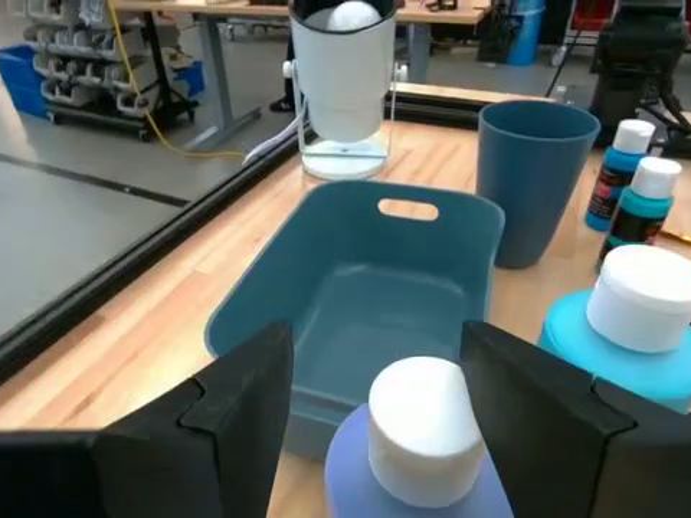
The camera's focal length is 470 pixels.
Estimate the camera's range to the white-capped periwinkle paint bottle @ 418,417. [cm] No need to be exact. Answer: 10 centimeters
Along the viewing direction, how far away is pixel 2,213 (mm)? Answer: 2121 millimeters
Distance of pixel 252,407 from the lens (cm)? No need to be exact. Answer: 7 centimeters
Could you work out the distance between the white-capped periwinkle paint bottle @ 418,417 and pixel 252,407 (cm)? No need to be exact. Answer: 4 centimeters
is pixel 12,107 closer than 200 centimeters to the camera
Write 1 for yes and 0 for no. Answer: 0
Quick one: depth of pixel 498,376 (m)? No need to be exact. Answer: 0.09 meters
